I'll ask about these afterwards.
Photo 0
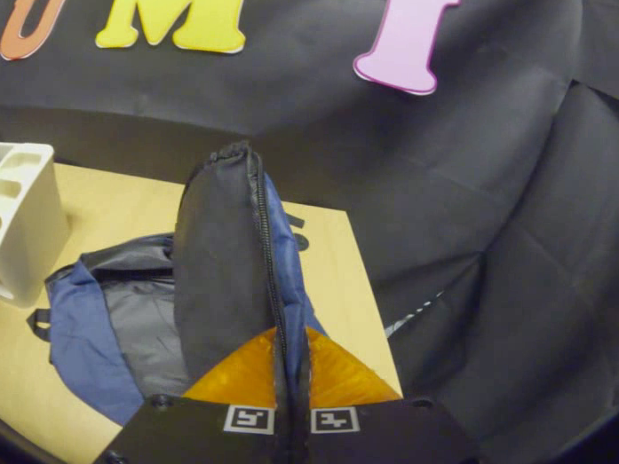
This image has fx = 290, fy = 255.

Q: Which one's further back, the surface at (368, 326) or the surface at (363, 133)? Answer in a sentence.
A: Measured from the camera, the farther of the surface at (368, 326) and the surface at (363, 133) is the surface at (363, 133).
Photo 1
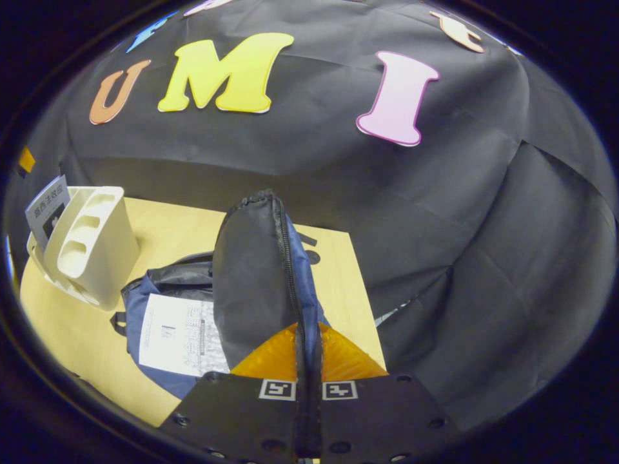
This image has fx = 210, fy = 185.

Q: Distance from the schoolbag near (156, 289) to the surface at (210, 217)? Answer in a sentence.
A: The real-world distance between the surface at (210, 217) and the schoolbag near (156, 289) is approximately 36.3 centimetres.
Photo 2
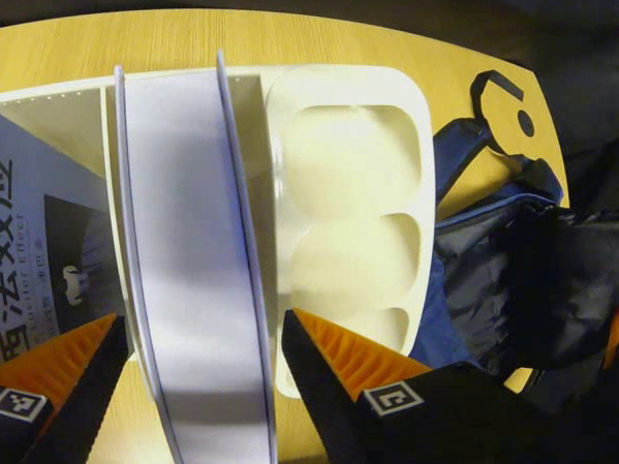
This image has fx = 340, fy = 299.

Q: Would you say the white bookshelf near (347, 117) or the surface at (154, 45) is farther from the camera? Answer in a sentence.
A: Seen from the camera, of the white bookshelf near (347, 117) and the surface at (154, 45) the further one is the surface at (154, 45).
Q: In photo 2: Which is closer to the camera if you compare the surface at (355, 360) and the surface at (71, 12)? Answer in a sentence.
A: Depth-wise, of the surface at (355, 360) and the surface at (71, 12), the nearer is the surface at (355, 360).
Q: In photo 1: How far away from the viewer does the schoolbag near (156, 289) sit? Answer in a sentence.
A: The camera is separated from the schoolbag near (156, 289) by 31.4 centimetres.
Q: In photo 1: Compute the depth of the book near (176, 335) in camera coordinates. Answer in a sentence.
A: The book near (176, 335) is at a depth of 26.5 centimetres.
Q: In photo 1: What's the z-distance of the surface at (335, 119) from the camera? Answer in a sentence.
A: The surface at (335, 119) lies at roughly 45.1 centimetres from the camera.
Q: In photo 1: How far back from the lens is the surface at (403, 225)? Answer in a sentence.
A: The surface at (403, 225) is at a depth of 64.5 centimetres.
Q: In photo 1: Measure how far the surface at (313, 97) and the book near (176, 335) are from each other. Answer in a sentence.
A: The actual distance between the surface at (313, 97) and the book near (176, 335) is close to 62.9 centimetres.
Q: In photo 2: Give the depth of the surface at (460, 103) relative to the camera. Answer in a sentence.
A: The distance from the camera to the surface at (460, 103) comes out to 44.3 centimetres.
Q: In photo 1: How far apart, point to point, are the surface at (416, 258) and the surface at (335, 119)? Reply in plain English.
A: Straight-line distance, the surface at (416, 258) to the surface at (335, 119): 58.5 centimetres.
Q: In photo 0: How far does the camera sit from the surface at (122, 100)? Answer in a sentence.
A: The range from the camera to the surface at (122, 100) is 48.5 centimetres.
